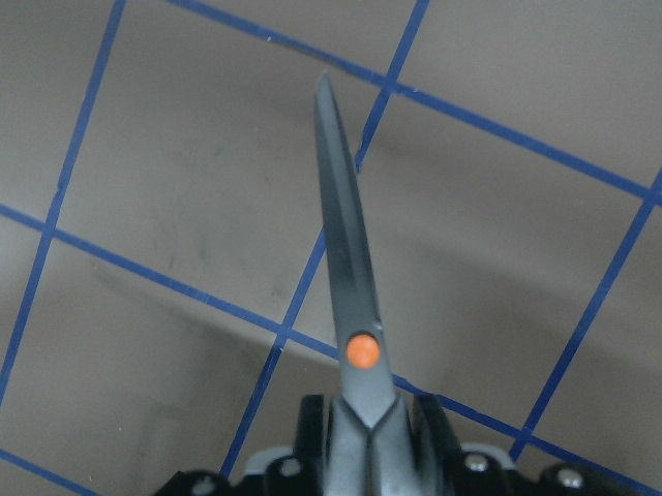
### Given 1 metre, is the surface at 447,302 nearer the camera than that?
Yes.

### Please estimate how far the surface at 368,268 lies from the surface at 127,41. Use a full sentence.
The vector from the surface at 368,268 to the surface at 127,41 has a length of 0.374 metres.

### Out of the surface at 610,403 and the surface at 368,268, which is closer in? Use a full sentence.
Of the surface at 610,403 and the surface at 368,268, the one in front from the camera's view is the surface at 368,268.

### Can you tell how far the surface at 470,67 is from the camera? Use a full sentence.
The range from the camera to the surface at 470,67 is 0.396 metres.

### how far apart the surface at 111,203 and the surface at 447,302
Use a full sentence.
The 3D distance between the surface at 111,203 and the surface at 447,302 comes to 0.316 metres.

